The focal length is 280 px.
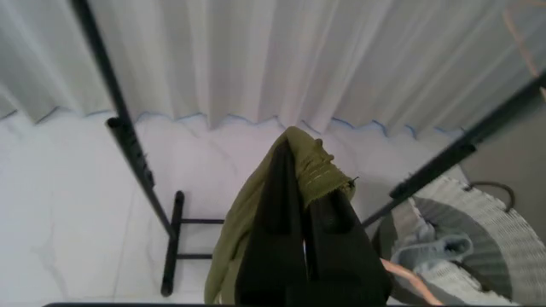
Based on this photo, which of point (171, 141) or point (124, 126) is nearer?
point (124, 126)

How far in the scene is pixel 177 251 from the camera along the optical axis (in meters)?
1.059

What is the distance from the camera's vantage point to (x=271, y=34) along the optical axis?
3.390ft

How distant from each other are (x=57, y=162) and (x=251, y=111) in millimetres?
891

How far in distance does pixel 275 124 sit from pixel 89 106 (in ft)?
3.003

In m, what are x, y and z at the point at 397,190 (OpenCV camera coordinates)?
(0.376, 0.106, 0.827)

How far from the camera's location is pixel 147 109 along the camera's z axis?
1.359 metres

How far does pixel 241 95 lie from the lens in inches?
52.21

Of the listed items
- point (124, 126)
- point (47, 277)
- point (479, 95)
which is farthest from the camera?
point (479, 95)

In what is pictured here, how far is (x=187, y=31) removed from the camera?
102.3 cm

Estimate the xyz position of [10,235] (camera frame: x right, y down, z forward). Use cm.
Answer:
(-97.3, 29.8, 100.9)

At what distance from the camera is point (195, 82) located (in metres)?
1.237

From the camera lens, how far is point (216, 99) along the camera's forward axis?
4.173ft

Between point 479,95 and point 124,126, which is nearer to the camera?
point 124,126

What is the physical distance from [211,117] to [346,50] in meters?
0.681

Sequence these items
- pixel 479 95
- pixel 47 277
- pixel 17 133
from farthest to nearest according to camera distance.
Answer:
pixel 479 95
pixel 17 133
pixel 47 277

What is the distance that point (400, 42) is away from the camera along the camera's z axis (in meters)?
1.127

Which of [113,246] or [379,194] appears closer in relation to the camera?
[113,246]

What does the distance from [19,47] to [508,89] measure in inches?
86.81

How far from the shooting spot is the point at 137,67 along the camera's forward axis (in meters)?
1.146

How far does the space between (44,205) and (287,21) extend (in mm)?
1186

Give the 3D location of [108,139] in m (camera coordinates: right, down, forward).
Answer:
(-0.765, -0.075, 1.274)

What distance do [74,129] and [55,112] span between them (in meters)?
0.137
